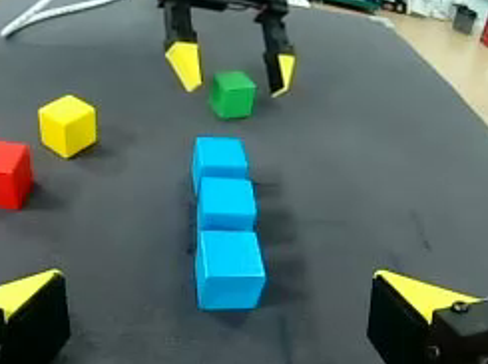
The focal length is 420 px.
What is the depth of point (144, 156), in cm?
30.3
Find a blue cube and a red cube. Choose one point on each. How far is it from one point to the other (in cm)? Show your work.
Blue cube: pixel (228, 259), depth ≈ 19.7 cm
Red cube: pixel (2, 166), depth ≈ 22.2 cm
Gap across the image ≈ 14.0 cm
Depth gap = 22.2 - 19.7 = 2.5 cm
Straight-line distance = √(gap across the image² + depth gap²) = √(14.0² + 2.5²) = 14.2 cm
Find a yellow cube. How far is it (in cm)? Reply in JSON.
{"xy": [68, 120], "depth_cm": 27.4}
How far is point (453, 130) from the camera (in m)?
0.42
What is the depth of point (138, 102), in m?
0.36
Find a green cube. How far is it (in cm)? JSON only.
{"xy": [232, 96], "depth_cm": 35.5}
